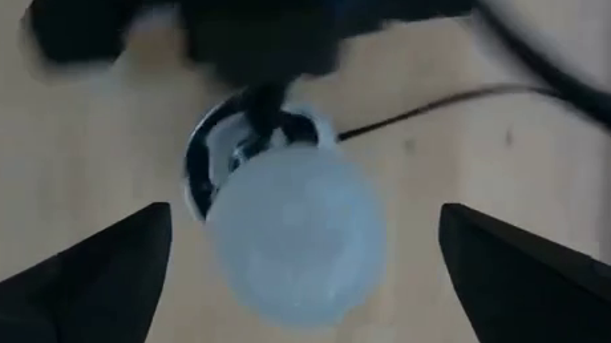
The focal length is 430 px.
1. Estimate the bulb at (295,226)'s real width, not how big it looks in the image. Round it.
roughly 5 centimetres
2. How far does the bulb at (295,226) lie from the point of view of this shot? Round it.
roughly 13 centimetres
